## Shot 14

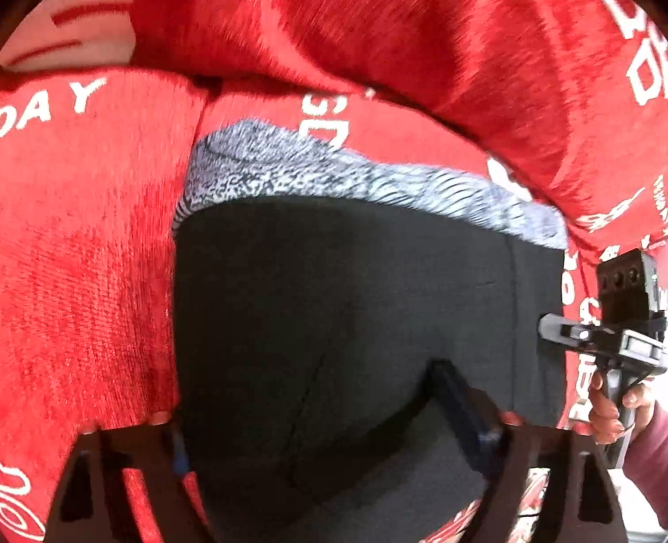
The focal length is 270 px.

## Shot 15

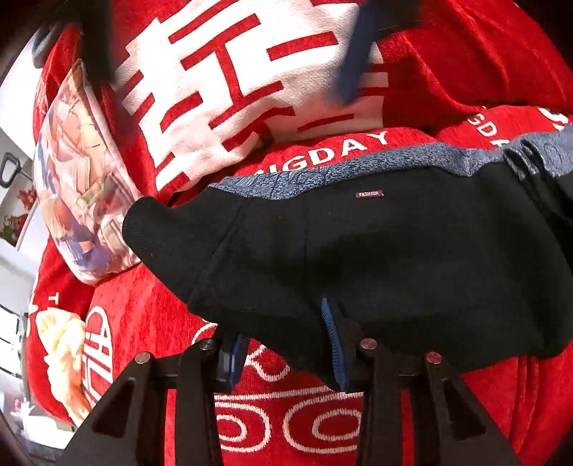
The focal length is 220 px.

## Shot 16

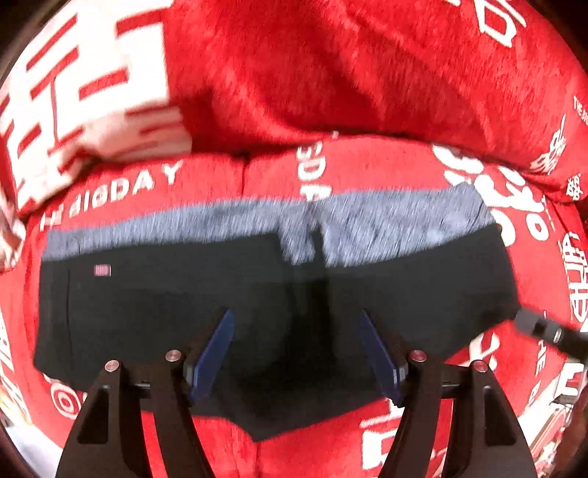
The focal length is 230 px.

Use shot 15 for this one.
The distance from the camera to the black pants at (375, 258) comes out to 5.5 in.
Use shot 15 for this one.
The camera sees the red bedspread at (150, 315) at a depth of 8.6 in.
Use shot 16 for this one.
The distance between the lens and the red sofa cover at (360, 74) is 6.8 in.
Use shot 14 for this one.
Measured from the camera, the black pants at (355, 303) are 4.1 in away.
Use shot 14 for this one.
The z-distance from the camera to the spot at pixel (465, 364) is 4.5 in.
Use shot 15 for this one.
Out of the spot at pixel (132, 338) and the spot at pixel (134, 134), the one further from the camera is the spot at pixel (134, 134).
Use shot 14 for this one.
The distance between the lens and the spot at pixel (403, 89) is 6.8 in.
